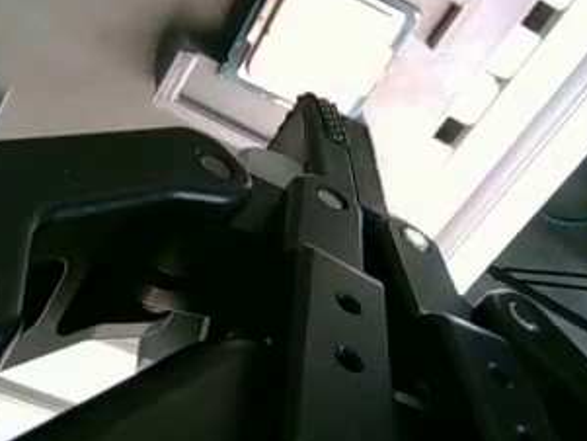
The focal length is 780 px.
I'm trying to figure out if point (143, 18) or point (352, 408) is closer to the camera. Which? Reply in plain English.
Going with point (352, 408).
farther from camera: point (412, 178) than point (334, 192)?
Yes
Say how far point (412, 178) is from point (78, 256). (Unit: metres) Reply in plain English.
Close to 0.152 metres.
i need the depth for point (78, 256)
(Unit: metres) Reply in plain English.
0.100 metres from the camera.
Estimate the distance that separates point (352, 408) and point (190, 297). (Unit: metres) Reply in plain English.
roughly 0.040 metres
I'd like the distance from the camera to point (190, 297). (Unit: metres) Reply in plain English.
About 0.113 metres.
How far from the camera would you say point (338, 248) is? (Unit: metres) Reply in plain English.
0.113 metres.
